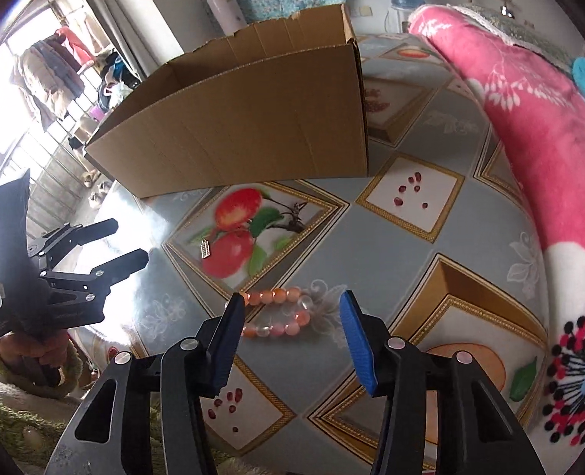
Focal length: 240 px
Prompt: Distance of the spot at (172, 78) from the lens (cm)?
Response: 29.1

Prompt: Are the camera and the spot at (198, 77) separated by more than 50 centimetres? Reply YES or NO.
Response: NO

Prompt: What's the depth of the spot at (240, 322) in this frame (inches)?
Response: 4.0

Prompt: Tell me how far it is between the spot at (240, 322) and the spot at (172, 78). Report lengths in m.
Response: 0.400

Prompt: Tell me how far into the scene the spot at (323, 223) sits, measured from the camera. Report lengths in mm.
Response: 172

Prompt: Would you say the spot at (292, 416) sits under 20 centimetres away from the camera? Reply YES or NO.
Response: YES

